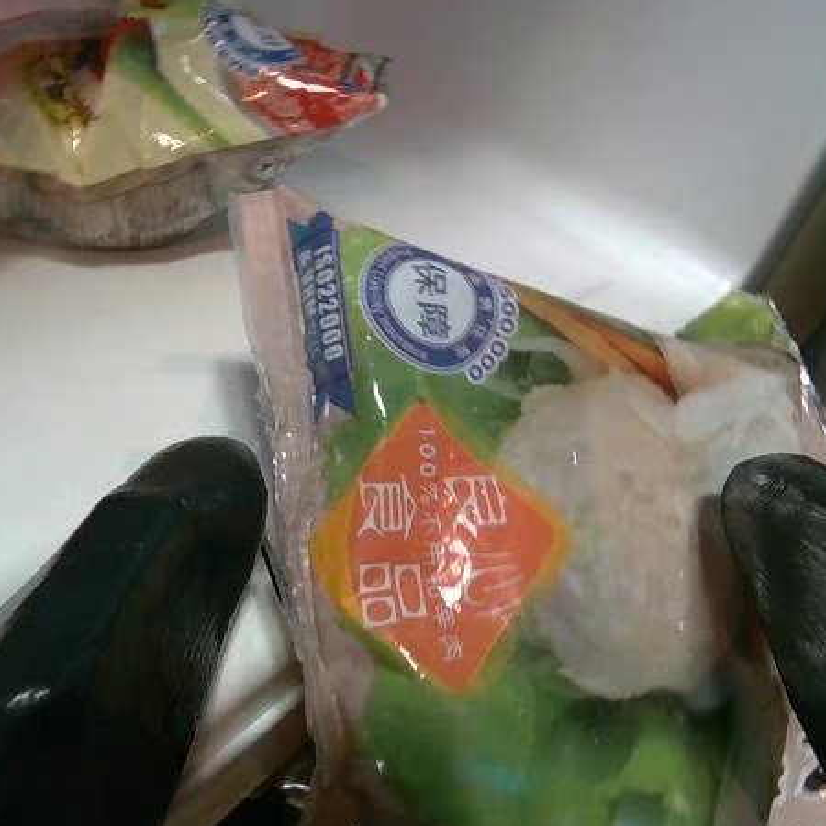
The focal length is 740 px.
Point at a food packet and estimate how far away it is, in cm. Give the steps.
Position in the image: (112, 140)
Edge pixels: (101, 39), (144, 244)
Apparent size = √((144 − 101)² + (244 − 39)²) = 209 px
Real size ≈ 4.0 cm
Depth = focal length × real size ÷ apparent size = 740 × 4.0 ÷ 209 = 14.2 cm
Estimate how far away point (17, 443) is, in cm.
11.4
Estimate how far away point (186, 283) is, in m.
0.157
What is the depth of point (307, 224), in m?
0.113
